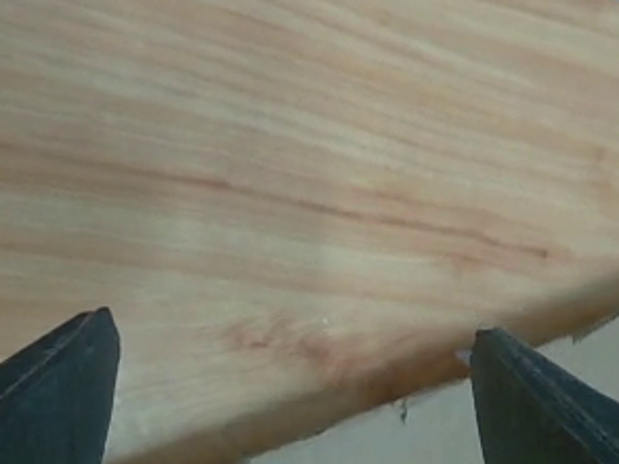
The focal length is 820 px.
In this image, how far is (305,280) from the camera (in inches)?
8.86

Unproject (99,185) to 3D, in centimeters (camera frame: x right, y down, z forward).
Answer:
(-4.9, -1.1, 19.1)

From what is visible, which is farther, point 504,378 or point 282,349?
point 282,349

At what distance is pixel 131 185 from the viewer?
0.642 feet

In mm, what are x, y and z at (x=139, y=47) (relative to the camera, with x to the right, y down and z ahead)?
(-41, -44, 195)

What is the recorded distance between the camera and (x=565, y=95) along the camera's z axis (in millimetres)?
280

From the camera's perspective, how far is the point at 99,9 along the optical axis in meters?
0.189

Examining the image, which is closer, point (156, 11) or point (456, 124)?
point (156, 11)

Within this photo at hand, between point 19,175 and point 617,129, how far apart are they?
212mm

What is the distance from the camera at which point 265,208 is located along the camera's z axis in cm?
21.7

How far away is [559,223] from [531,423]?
0.185 m

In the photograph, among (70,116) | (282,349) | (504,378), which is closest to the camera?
(504,378)

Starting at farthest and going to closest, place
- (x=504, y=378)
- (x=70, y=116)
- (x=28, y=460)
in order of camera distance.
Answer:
(x=70, y=116) > (x=504, y=378) > (x=28, y=460)

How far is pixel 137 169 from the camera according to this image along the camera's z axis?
0.196 m

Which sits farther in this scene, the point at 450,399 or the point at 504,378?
the point at 450,399

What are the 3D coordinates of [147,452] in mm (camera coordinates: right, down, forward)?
(-40, 54, 201)

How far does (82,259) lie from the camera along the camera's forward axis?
19.0 centimetres

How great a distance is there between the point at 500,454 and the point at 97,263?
0.350 feet

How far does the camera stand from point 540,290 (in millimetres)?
278

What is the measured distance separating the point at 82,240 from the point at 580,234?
0.177 meters

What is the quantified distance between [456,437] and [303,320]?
2.83 inches

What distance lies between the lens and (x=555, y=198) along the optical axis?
280 mm

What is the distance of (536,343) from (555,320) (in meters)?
0.012
